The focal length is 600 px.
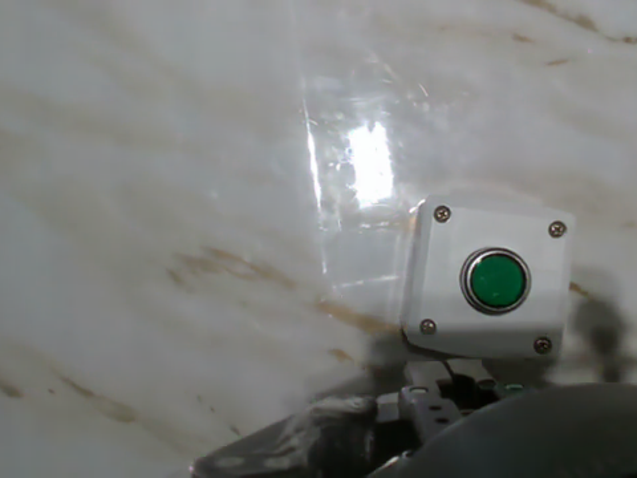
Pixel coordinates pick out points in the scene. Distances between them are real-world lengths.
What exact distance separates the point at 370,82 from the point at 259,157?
0.256ft

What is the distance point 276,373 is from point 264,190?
0.107 metres

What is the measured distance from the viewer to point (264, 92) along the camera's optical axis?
35.5 cm

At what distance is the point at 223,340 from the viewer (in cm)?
35.2

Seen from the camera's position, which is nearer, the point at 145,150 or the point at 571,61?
the point at 571,61

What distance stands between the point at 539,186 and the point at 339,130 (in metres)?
0.118

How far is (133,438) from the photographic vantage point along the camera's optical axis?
1.165ft

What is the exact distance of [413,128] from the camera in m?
0.344

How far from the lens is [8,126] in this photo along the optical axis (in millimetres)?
373

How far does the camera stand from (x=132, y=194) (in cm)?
36.2

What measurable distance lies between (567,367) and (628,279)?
0.193 feet

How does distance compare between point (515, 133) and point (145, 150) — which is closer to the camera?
point (515, 133)

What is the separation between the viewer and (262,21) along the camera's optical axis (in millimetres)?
358

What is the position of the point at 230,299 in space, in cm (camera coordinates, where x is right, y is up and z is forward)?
(-5.1, -3.5, 35.2)

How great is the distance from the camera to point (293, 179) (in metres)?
0.351

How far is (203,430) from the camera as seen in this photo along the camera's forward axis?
1.150 feet

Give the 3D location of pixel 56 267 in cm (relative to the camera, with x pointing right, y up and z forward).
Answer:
(-15.6, -1.7, 36.6)

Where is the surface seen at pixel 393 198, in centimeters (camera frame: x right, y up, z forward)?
(4.3, 2.3, 34.4)

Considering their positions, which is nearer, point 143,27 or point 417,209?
point 417,209

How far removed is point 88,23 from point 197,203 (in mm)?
129

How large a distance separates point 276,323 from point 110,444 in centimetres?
12.0
